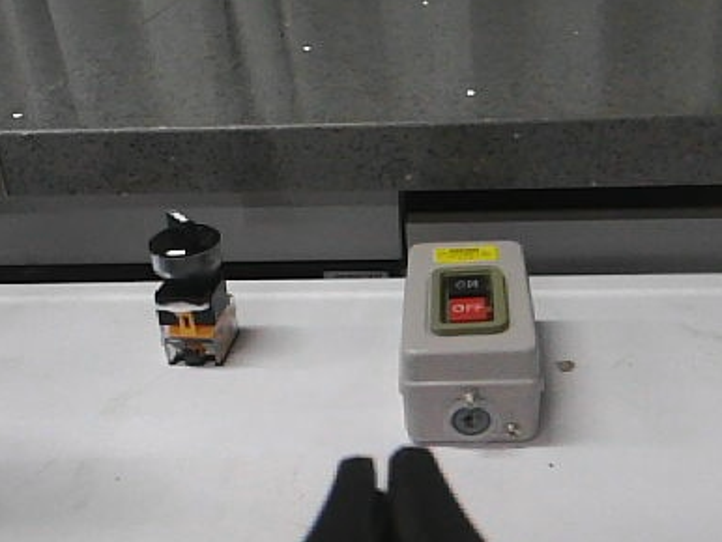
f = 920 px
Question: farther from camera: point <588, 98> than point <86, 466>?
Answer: yep

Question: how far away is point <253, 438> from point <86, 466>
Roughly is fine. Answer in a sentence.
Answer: Point <86, 466> and point <253, 438> are 7 centimeters apart.

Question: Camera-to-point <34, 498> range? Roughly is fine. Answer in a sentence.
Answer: The depth of point <34, 498> is 39 centimeters.

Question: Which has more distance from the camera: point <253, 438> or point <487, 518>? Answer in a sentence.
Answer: Of point <487, 518> and point <253, 438>, the more distant from the viewpoint is point <253, 438>.

